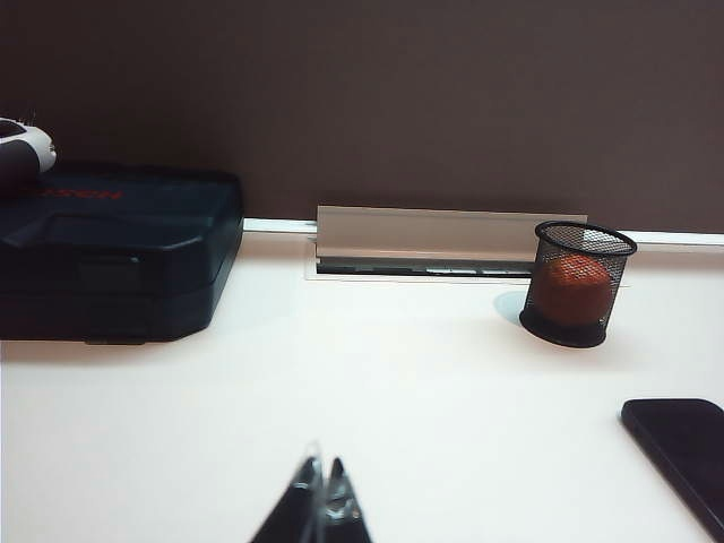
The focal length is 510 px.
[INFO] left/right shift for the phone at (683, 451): Right: 9 inches.
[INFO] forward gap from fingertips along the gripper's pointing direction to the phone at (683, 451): 7 inches.
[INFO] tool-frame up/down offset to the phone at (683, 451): Down: 8 inches.
